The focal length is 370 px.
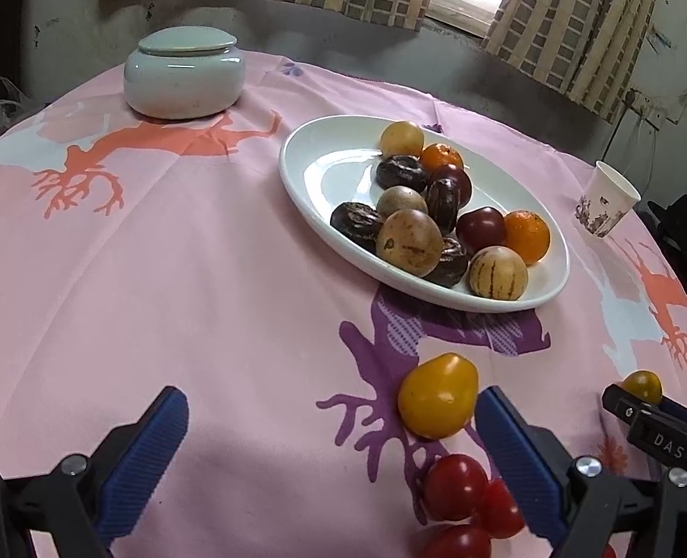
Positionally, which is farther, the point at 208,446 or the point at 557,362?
the point at 557,362

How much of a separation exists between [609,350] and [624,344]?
32 mm

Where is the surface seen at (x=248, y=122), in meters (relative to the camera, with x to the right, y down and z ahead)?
(-0.097, -0.163, 0.349)

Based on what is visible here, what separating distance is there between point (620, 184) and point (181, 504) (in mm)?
527

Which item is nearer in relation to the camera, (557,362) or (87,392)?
(87,392)

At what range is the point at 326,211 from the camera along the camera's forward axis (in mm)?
265

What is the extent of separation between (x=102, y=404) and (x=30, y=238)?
137 mm

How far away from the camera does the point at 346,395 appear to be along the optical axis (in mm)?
176

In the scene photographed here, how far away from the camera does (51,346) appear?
143 mm

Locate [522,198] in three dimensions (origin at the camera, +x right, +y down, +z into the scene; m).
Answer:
(0.183, -0.083, 0.340)

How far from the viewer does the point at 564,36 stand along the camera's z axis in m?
0.637

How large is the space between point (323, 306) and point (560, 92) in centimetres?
92.3

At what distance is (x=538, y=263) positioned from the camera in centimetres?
28.4

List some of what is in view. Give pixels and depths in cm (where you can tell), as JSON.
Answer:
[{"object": "white oval plate", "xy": [330, 169], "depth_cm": 30.6}, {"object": "yellow-orange tomato", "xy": [438, 397], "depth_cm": 15.3}, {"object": "lidded white ceramic jar", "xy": [183, 70], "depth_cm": 29.0}, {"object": "paper cup", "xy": [606, 202], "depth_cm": 34.4}, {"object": "yellow-green round fruit", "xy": [642, 386]}]

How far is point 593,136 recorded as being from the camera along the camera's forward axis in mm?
936

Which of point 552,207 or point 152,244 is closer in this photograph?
point 152,244

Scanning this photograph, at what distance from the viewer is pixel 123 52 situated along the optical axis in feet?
2.685

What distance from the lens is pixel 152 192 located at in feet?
0.787
